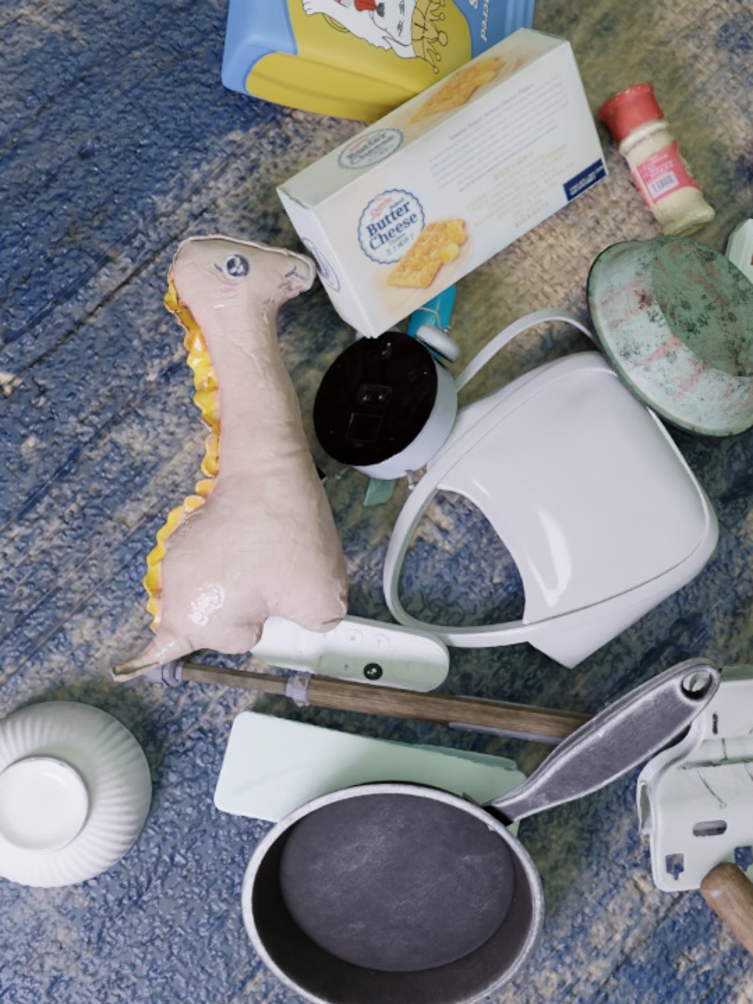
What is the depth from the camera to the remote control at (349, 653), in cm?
84.9
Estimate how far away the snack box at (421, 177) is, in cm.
83.9
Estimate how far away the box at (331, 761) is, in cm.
84.0
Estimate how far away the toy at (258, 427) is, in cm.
80.0
